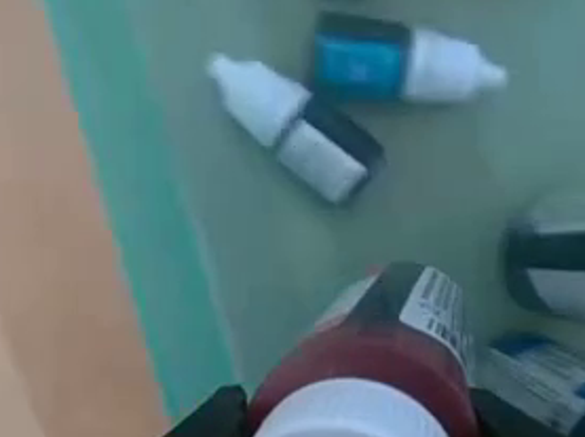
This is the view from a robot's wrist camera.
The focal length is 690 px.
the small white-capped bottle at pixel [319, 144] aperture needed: 1.7 cm.
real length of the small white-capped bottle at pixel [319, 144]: 5.1 cm.
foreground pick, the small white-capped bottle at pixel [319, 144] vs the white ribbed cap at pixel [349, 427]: The white ribbed cap.
